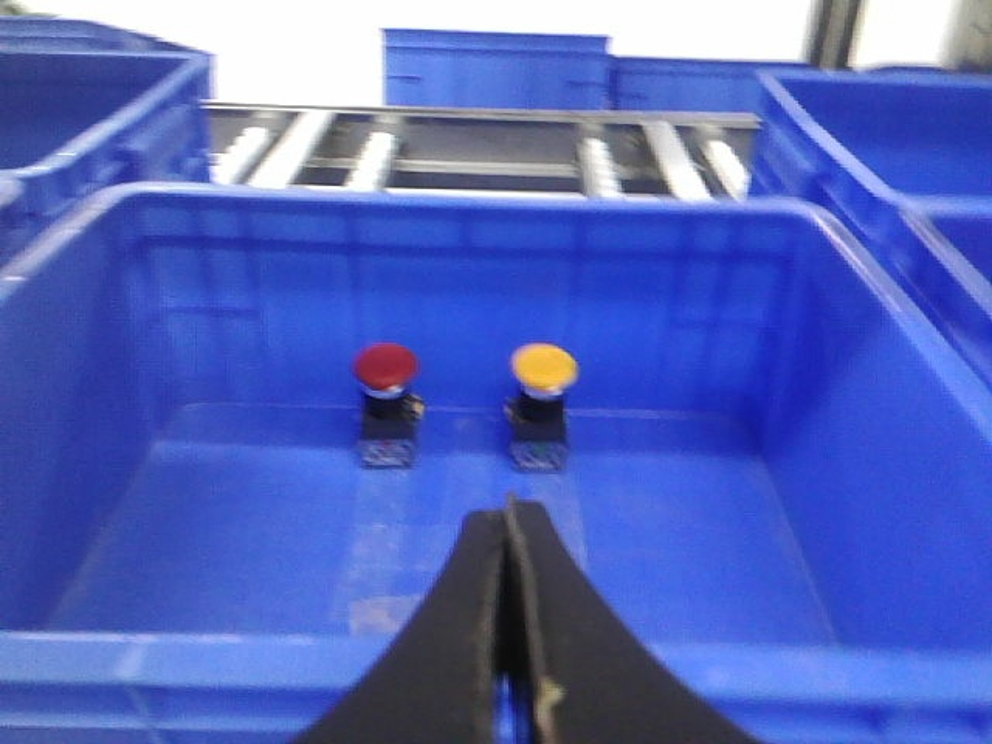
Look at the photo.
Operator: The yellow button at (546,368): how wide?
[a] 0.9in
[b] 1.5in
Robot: b
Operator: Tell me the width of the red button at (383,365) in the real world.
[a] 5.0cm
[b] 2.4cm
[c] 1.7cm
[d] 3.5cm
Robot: d
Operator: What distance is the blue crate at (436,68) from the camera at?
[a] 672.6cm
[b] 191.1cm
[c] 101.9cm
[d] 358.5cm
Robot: c
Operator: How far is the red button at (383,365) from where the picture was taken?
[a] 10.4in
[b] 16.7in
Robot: b
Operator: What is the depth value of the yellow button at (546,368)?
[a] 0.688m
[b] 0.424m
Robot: b
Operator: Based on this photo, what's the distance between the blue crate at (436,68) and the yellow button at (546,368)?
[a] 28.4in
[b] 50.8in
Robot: a
